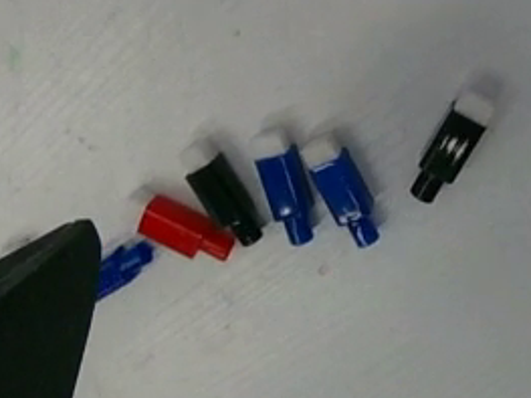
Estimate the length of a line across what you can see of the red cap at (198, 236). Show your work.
Real size: about 3.4 cm
Endpoints: (143, 211), (230, 250)
Apparent size = sqrt((230 - 143)^2 + (250 - 211)^2) = 95 px
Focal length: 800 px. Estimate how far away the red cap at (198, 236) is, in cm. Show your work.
Depth = focal length * real size / apparent size = 800 * 3.4 / 95 = 28.6 cm
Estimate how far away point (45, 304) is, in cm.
12.0
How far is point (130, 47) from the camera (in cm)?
27.8
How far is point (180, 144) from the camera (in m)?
0.285
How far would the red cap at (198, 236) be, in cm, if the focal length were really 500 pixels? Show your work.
Depth = focal length * real size / apparent size = 500 * 3.4 / 95 = 17.9 cm
